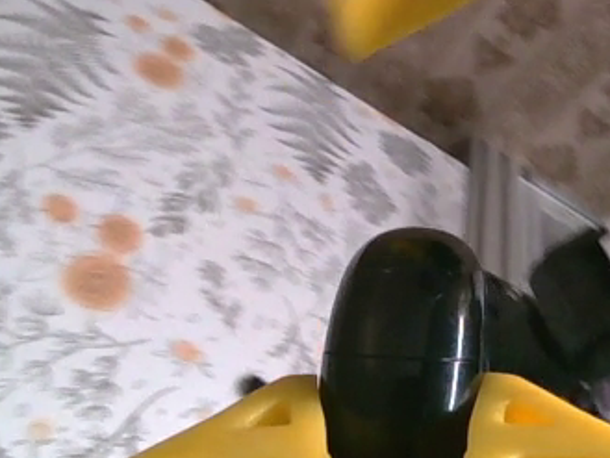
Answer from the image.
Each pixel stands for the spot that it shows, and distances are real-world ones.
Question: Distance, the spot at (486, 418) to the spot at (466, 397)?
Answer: 0.5 centimeters

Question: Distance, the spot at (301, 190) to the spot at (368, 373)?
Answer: 51.2 centimeters

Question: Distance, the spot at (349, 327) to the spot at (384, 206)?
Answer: 55.0 centimeters

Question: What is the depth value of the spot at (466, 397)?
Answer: Maybe 8.4 centimeters.

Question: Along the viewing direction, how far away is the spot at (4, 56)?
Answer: I'd say 52.3 centimeters.

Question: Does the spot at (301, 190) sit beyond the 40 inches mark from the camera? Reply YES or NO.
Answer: NO

